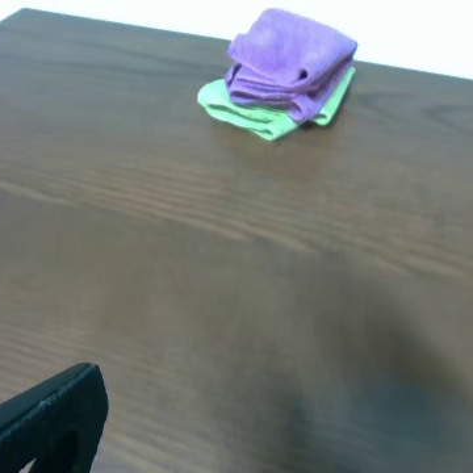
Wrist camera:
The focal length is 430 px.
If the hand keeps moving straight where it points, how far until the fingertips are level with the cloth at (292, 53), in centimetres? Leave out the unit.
40.2
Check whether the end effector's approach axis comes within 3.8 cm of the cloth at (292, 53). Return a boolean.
false
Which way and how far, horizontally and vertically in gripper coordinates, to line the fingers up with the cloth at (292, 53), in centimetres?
left 0.6 and up 4.9
